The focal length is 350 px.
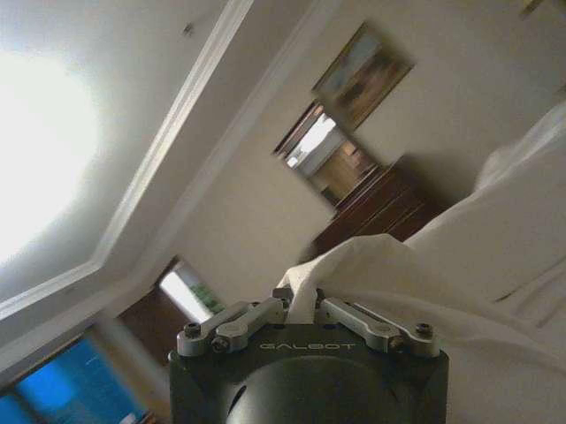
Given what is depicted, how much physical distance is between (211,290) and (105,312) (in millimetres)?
1483

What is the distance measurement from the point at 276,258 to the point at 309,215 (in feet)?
2.418

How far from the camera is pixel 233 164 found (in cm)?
402.7

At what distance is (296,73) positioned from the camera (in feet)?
11.170

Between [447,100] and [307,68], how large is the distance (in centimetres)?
130.9

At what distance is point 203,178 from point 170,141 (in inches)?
44.70

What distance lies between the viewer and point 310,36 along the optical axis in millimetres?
3239

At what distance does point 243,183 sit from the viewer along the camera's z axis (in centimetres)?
405.1

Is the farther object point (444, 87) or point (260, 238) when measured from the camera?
point (260, 238)

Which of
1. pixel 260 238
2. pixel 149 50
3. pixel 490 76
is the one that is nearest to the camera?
pixel 149 50

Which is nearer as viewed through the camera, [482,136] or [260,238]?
[482,136]

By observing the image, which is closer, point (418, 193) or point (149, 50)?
point (149, 50)

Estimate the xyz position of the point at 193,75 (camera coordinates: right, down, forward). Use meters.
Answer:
(-0.693, -1.124, 2.781)

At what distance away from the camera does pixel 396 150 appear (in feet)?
10.631

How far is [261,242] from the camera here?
420.8 cm

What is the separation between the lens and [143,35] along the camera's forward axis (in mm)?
2124

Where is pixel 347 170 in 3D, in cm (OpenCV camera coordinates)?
(68.1, -43.6, 346.9)

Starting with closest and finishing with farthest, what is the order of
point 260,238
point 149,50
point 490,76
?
point 149,50, point 490,76, point 260,238

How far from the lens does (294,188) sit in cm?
380.3

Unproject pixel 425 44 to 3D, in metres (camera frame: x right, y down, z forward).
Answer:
(1.229, -1.426, 2.873)

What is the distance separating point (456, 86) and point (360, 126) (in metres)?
0.865

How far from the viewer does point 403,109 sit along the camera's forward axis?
3.106 m

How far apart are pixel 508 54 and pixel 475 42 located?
0.263 meters
